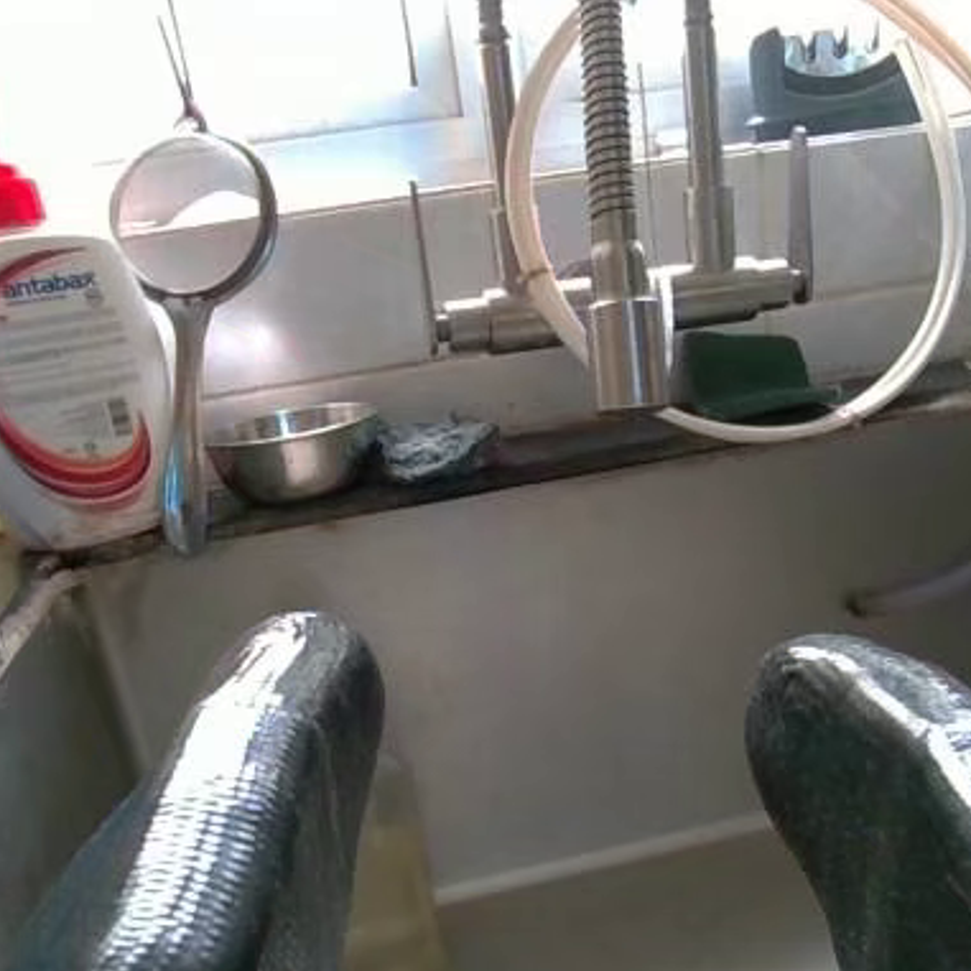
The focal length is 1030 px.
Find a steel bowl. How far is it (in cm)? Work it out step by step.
Location: (304, 452)
Endpoints: (219, 469), (374, 438)
Apparent span = sqrt((374 - 219)^2 + (469 - 438)^2) = 158 px
True span: about 7.5 cm
Distance = focal length * true span / apparent span = 1030 * 7.5 / 158 = 48.9 cm
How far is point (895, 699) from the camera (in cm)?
7.8
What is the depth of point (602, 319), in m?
0.306
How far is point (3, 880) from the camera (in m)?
0.324
